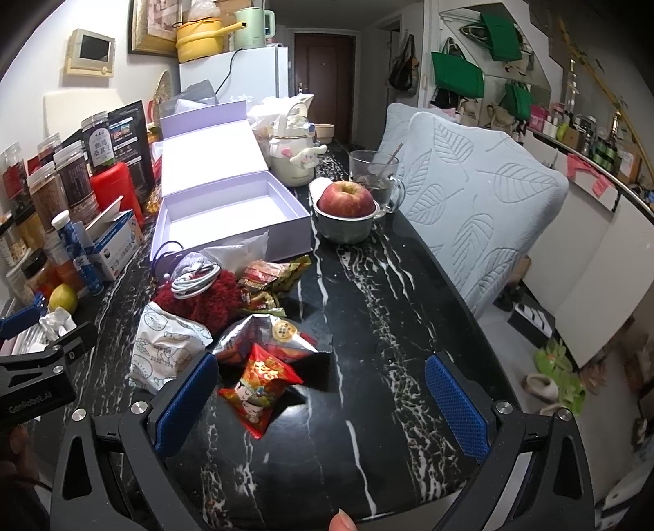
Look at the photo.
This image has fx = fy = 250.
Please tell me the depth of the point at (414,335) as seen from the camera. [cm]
About 26.0 cm.

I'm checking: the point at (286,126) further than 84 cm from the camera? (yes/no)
No.

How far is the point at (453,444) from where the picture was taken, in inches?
The depth is 6.6 in.

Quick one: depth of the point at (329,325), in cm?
That's 26.9 cm.

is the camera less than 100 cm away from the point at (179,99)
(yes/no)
Yes.

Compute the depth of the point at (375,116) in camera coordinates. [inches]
Somewhere near 111.8 in.

